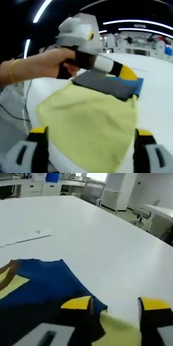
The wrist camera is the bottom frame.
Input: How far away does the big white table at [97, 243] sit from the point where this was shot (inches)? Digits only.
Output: 15.2
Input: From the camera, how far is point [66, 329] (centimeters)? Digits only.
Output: 7.2
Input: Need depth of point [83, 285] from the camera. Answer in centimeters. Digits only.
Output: 23.5
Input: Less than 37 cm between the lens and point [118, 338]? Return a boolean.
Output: True
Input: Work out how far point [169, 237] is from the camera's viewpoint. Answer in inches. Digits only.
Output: 25.6
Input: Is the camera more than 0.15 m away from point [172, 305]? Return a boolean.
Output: True
